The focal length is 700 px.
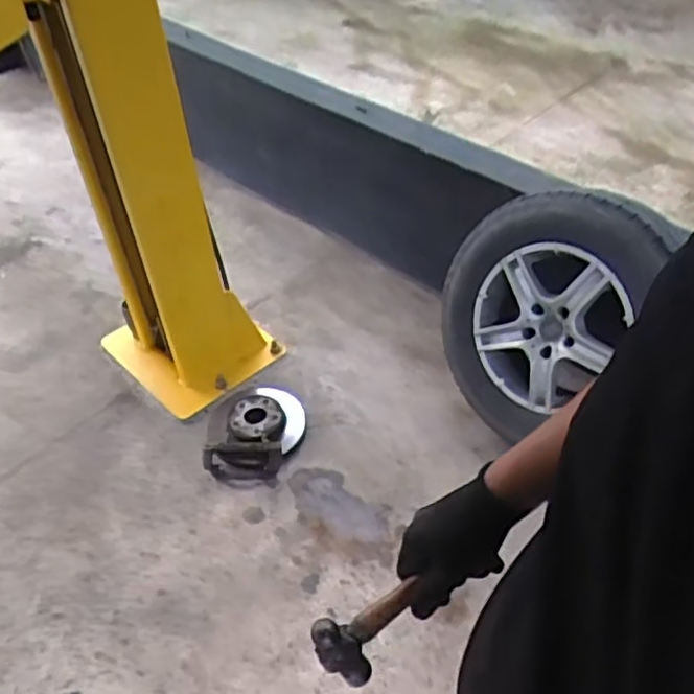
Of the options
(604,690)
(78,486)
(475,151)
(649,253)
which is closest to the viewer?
(604,690)

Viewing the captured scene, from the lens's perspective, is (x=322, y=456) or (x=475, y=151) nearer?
(x=322, y=456)

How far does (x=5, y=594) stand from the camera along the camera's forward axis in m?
1.583

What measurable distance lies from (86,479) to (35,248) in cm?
124.4

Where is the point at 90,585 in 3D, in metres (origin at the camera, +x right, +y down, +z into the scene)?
(-0.583, 0.543, 1.588)

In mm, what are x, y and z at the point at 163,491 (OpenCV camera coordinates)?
(-460, 363, 1751)

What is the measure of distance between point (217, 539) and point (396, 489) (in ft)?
1.471

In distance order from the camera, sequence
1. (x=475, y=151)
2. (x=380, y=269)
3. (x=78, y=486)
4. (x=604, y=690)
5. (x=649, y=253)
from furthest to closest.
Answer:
1. (x=380, y=269)
2. (x=475, y=151)
3. (x=78, y=486)
4. (x=649, y=253)
5. (x=604, y=690)

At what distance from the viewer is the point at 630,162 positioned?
257.6 centimetres

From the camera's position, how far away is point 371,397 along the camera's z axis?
6.329 feet

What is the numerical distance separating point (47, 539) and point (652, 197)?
2.140 metres

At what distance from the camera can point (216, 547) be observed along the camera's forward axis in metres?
1.622

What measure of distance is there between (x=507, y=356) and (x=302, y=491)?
1.953ft

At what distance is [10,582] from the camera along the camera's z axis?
1603mm

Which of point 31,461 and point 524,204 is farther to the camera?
point 31,461

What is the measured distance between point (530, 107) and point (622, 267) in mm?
1506

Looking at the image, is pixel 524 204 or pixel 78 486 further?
pixel 78 486

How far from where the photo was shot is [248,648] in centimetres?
145.8

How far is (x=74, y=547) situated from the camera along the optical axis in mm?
1659

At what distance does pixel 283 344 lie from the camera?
2096 millimetres

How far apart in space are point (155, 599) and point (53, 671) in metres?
0.237

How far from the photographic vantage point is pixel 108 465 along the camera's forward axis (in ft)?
5.986

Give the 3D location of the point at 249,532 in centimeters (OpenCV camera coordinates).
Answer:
(-22.9, 43.4, 163.6)
